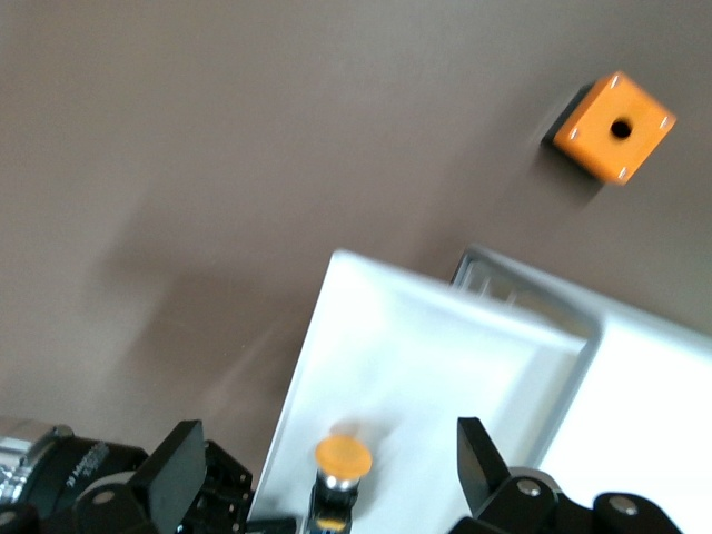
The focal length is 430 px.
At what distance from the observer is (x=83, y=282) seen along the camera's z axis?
20.51 inches

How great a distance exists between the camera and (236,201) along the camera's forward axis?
0.496 meters

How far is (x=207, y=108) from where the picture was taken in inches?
18.63

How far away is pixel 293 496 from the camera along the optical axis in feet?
1.044

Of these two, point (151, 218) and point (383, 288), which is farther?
point (151, 218)

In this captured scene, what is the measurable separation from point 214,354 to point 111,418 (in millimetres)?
173

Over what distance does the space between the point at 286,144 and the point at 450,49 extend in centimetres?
20.3

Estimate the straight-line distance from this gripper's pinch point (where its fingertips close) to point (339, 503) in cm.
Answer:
17.0

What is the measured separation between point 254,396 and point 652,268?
514 millimetres

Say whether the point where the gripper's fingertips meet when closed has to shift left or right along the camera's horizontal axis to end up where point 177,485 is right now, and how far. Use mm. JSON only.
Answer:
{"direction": "left", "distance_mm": 43}

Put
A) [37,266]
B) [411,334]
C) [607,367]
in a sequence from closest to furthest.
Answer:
[607,367]
[411,334]
[37,266]

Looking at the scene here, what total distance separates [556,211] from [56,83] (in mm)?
577

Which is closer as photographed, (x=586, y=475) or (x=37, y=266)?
(x=586, y=475)

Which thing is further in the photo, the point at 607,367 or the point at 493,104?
the point at 493,104

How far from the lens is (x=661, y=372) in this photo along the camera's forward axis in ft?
0.765

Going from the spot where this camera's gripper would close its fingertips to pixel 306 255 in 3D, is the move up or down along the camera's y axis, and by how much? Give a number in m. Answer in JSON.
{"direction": "up", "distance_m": 0.076}

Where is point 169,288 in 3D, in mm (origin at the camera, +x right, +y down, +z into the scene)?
(-229, 24, 521)

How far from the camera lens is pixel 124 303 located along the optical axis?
52.6cm

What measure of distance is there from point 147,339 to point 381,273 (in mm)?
396

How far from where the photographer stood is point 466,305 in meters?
0.267

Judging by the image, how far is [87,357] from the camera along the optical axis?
0.545 meters

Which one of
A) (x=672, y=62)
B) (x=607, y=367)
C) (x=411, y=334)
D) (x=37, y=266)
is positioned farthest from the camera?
(x=37, y=266)

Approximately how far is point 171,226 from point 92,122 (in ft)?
0.460

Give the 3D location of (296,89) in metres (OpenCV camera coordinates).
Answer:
(-0.068, -0.196, 0.468)

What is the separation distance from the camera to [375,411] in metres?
0.296

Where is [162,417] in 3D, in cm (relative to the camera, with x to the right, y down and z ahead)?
(-25.8, 19.7, 56.4)

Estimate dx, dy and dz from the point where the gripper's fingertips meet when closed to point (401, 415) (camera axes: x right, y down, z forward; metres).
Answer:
(0.040, 0.041, 0.131)
